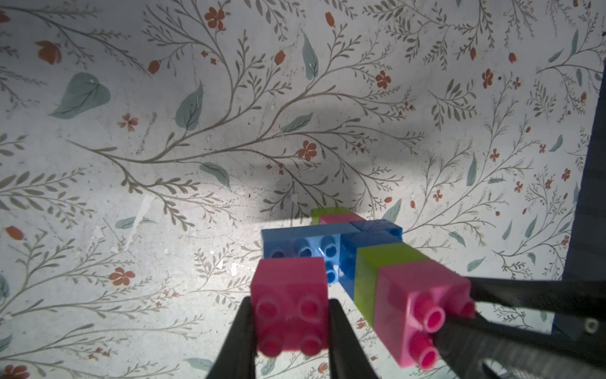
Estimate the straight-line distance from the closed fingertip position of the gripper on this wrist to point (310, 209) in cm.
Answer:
9.9

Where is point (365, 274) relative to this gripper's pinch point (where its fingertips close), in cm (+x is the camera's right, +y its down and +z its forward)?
(3.1, -1.1, 1.2)

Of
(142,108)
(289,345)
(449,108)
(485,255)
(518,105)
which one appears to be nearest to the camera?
(289,345)

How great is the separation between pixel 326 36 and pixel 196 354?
0.872 ft

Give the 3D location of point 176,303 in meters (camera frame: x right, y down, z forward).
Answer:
(-0.100, 0.084, 0.167)

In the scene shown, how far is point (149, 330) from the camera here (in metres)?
0.164

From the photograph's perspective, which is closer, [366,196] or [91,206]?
[91,206]

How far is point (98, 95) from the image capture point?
0.436 feet

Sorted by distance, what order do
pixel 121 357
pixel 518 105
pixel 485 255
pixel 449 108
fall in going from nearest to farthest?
pixel 121 357 < pixel 449 108 < pixel 518 105 < pixel 485 255

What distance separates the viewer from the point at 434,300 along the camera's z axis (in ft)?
0.271

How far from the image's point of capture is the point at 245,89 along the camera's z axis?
157mm

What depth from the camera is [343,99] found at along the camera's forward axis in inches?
7.12

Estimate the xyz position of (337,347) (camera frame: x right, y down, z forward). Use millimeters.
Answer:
(11, 47, 67)

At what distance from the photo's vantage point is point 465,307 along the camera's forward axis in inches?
3.32

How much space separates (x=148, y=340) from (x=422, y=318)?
0.197 m

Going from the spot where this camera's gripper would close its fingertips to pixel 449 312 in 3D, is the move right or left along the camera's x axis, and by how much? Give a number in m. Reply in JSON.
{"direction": "right", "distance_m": 0.058}

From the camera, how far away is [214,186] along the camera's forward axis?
161 millimetres

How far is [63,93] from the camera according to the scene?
0.420 feet

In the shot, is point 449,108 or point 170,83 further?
point 449,108

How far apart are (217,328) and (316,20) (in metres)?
0.247

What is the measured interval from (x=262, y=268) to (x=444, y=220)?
0.747 feet

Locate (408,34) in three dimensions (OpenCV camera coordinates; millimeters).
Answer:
(94, -129, 189)

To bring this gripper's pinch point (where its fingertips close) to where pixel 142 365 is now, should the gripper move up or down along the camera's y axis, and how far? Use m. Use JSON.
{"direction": "down", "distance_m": 0.079}

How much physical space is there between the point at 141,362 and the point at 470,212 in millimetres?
348

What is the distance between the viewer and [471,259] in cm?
26.2

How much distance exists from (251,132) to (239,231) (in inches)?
2.95
